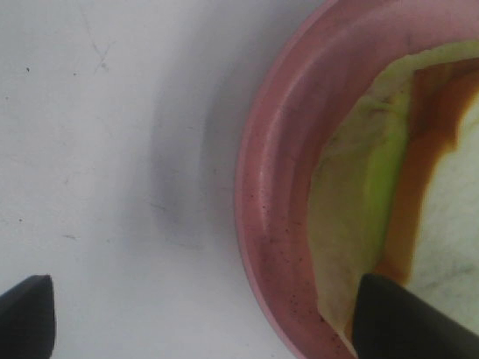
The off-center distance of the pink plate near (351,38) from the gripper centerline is 6.9 centimetres to the right.
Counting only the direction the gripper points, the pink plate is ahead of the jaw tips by 11.3 centimetres.
